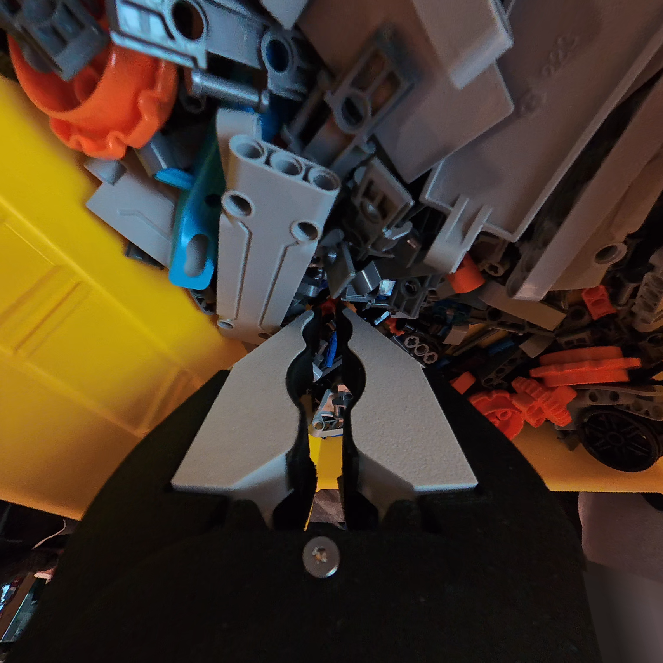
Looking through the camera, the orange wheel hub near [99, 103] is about 0.063 meters away.
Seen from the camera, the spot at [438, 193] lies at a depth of 0.073 meters.
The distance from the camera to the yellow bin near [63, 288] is 0.084 meters.
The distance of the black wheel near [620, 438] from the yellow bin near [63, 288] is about 0.228 meters.
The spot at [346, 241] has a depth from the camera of 0.087 meters.
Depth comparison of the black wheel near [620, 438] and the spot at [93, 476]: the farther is the black wheel near [620, 438].
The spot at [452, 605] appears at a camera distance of 0.044 meters.
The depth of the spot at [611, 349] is 0.132 meters.
